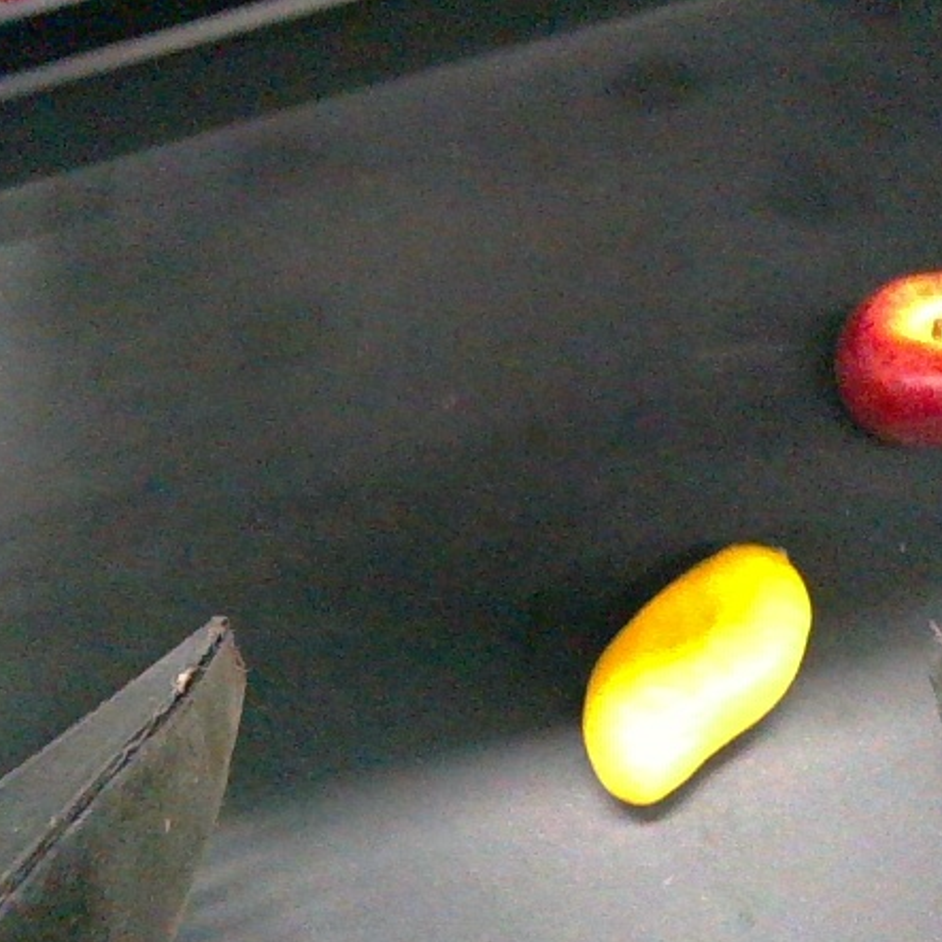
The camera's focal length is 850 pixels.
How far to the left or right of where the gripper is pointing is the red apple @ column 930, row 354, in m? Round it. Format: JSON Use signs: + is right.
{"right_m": 0.18}
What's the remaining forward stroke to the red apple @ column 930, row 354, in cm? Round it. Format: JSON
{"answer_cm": 27}
